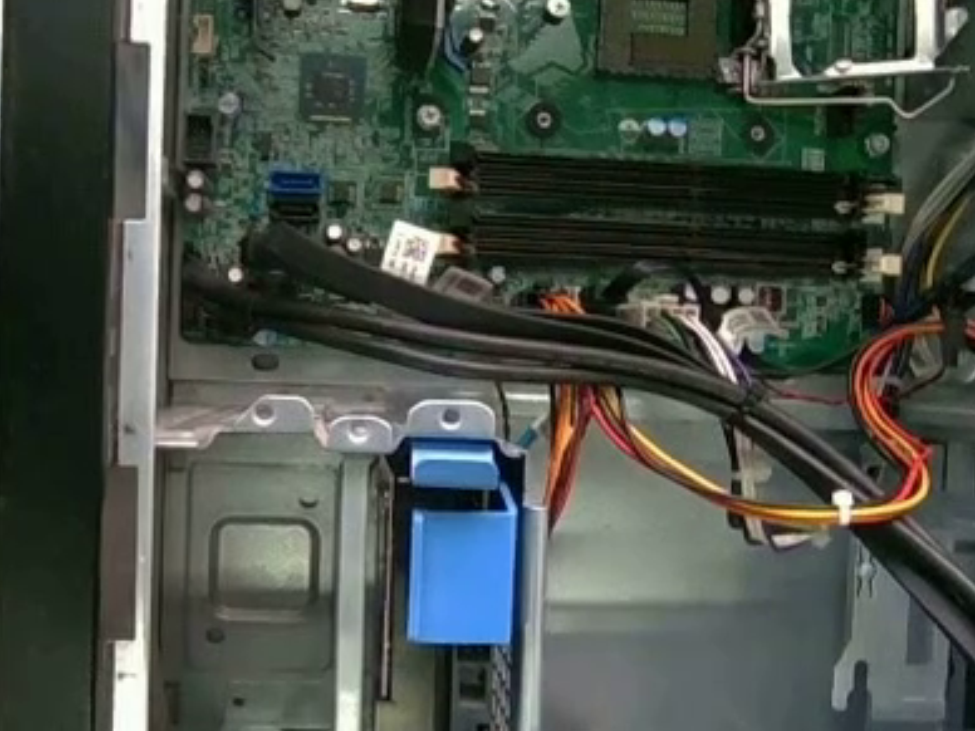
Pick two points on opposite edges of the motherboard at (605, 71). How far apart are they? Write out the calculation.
Actual size ≈ 22.2 cm
Endpoints: (187, 71), (858, 71)
Apparent size = 858 − 187 = 671 px
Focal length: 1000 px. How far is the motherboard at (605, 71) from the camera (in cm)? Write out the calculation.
Depth = focal length × actual size / apparent size = 1000 × 22.2 / 671 = 33.1 cm
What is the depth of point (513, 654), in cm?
20.9
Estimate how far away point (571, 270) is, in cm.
33.4
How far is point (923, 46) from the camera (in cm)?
32.3
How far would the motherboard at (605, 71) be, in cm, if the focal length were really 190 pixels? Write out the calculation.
Depth = focal length × actual size / apparent size = 190 × 22.2 / 671 = 6.3 cm
